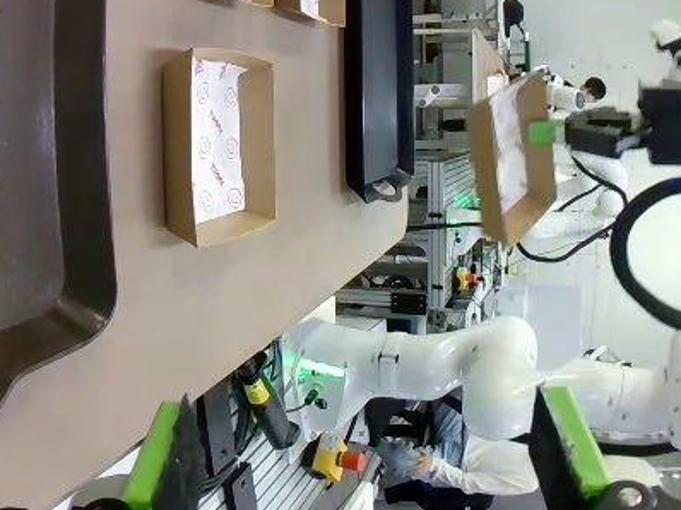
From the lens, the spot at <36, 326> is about 31.9 cm away.
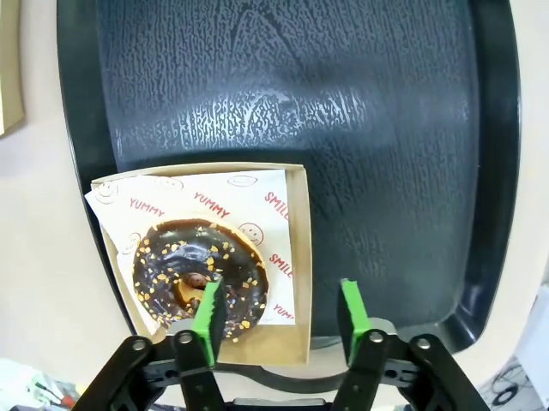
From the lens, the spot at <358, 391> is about 7.3 cm away.
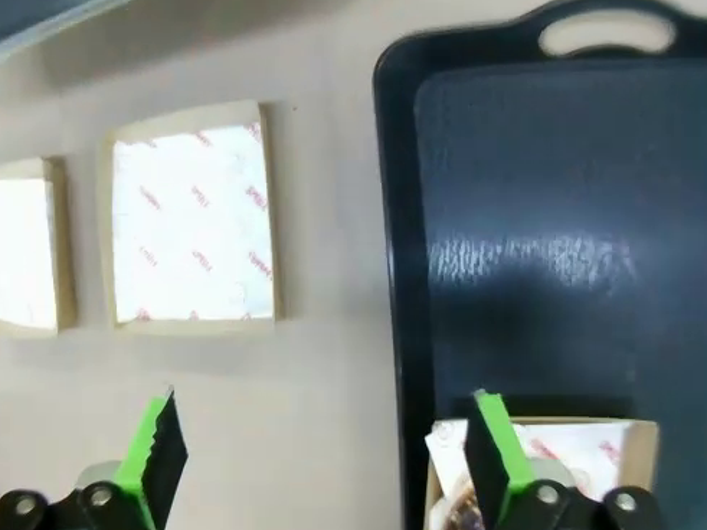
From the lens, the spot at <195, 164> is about 34.7 cm away.
